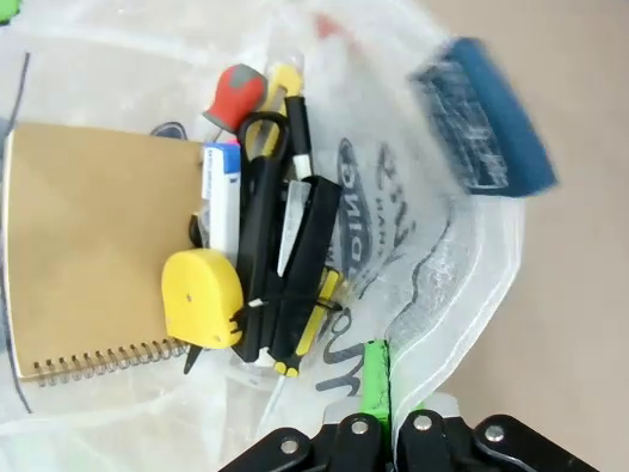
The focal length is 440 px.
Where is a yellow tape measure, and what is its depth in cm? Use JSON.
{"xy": [203, 300], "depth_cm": 27.2}
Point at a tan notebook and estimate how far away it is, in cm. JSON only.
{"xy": [91, 251], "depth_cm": 25.1}
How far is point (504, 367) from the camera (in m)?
0.234
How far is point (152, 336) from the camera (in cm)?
29.1
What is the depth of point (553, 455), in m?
0.083
